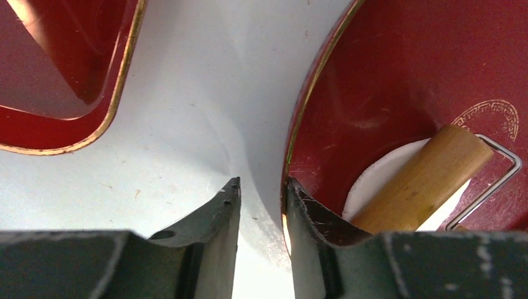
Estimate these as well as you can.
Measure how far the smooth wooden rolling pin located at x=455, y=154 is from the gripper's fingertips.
4 inches.
